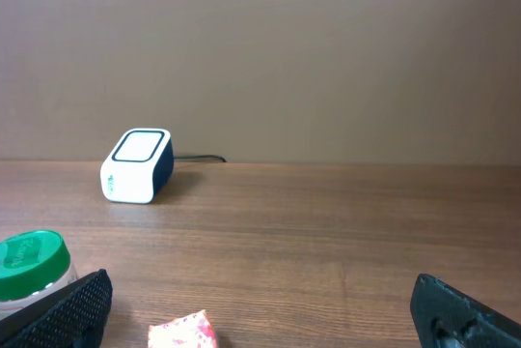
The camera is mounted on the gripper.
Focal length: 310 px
[request] If the two vertical halves of the frame changed places, would the jar be found to the left of the centre line?
[reply] no
[request] If the jar is towed to the right on screen, is it being pulled toward the red-and-white packet seen at column 188, row 332?
[reply] yes
[request] If I tell the robot to shift its gripper leftward in the camera frame, will that help it reach the red-and-white packet seen at column 188, row 332?
[reply] yes
[request] If you read the image row by row starting at the bottom edge, which of the jar or the red-and-white packet seen at column 188, row 332 comes up first?
[reply] the red-and-white packet
